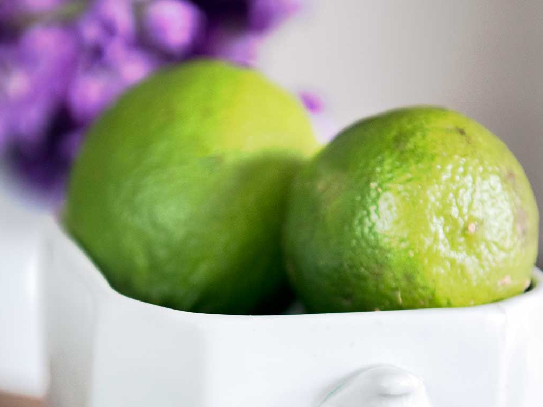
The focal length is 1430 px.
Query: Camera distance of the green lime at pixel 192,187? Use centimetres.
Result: 29.2cm
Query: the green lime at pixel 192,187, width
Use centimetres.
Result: 5.2cm
